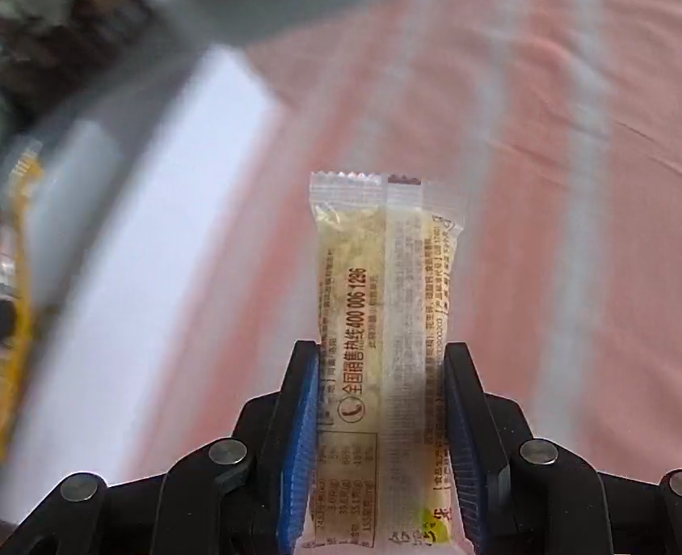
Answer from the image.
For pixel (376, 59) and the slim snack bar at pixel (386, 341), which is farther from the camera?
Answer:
Probably pixel (376, 59).
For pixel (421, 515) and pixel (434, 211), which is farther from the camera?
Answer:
Probably pixel (434, 211).
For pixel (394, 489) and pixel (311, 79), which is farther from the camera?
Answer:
Probably pixel (311, 79).
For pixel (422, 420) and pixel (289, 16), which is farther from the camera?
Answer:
Probably pixel (289, 16).
